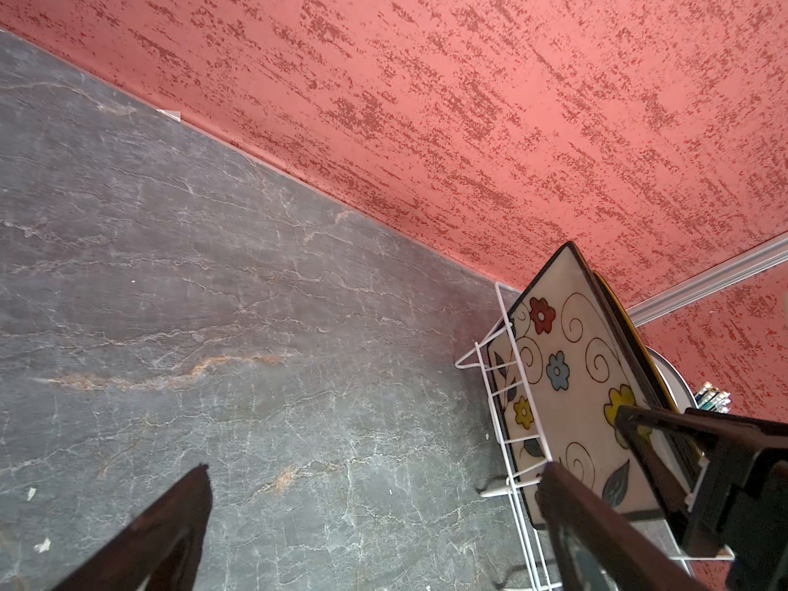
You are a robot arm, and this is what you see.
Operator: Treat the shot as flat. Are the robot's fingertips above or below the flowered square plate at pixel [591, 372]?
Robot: The robot's fingertips appear below the flowered square plate at pixel [591, 372] in the shot.
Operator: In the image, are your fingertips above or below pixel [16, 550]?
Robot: In the image, the fingertips are above pixel [16, 550].
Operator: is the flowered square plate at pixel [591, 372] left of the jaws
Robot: No.
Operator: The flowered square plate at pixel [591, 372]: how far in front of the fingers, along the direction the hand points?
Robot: Looks like 6.7 in.
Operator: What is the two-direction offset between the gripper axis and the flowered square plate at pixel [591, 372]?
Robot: It's 7.6 in to the right and 4.0 in down in the gripper's frame.
